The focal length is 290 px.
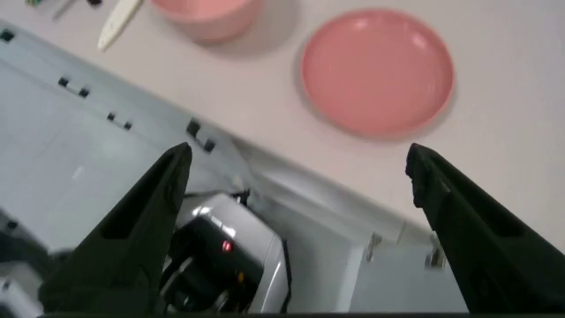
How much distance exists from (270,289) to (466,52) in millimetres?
729

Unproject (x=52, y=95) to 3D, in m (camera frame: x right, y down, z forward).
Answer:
(-1.024, -0.290, 1.292)

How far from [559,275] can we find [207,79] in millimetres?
362

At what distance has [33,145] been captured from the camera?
1262 millimetres

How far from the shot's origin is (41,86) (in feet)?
4.301

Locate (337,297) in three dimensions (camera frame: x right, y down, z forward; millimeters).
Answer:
(197, 462, 963)

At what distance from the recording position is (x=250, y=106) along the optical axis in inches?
13.66

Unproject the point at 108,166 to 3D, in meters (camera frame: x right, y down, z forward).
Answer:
(-0.712, 0.028, 1.194)

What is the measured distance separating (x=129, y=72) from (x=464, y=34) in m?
0.433

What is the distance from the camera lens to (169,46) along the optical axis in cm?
38.9

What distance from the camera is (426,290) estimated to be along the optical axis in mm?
395

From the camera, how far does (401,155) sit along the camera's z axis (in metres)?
0.311

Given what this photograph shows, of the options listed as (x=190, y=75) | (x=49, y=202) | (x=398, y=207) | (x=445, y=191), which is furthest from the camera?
(x=49, y=202)

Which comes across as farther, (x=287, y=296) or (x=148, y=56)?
(x=287, y=296)

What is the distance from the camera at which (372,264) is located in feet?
2.431

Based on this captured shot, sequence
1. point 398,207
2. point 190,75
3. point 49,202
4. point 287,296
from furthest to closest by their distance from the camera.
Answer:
point 49,202, point 287,296, point 190,75, point 398,207

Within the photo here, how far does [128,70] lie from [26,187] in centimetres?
125.9

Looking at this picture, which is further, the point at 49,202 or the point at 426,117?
the point at 49,202

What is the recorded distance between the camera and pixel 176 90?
14.37 inches

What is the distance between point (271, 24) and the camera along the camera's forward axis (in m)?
0.384

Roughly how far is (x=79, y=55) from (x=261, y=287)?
69.8 centimetres

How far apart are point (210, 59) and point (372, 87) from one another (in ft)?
0.682
